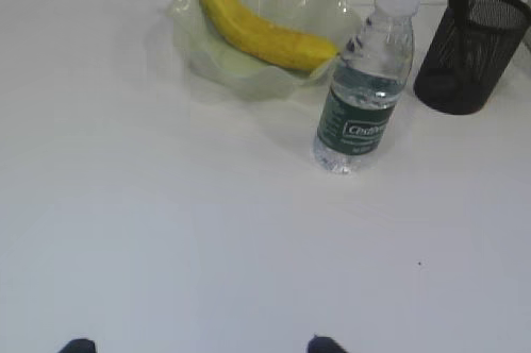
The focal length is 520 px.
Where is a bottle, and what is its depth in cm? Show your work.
Position in the image: (371, 71)
Endpoints: (333, 72), (399, 93)
Span in pixels = sqrt((399 - 333)^2 + (93 - 72)^2) = 69 px
True span ≈ 5.8 cm
Distance from the camera = focal length * true span / span in pixels = 520 * 5.8 / 69 = 43.7 cm
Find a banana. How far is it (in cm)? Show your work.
Position in the image: (283, 47)
Endpoints: (255, 55), (270, 22)
Span in pixels = sqrt((270 - 255)^2 + (55 - 22)^2) = 36 px
True span ≈ 4.4 cm
Distance from the camera = focal length * true span / span in pixels = 520 * 4.4 / 36 = 63.6 cm
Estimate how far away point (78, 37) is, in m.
0.656
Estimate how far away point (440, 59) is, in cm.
55.7
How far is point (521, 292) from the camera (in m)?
0.440
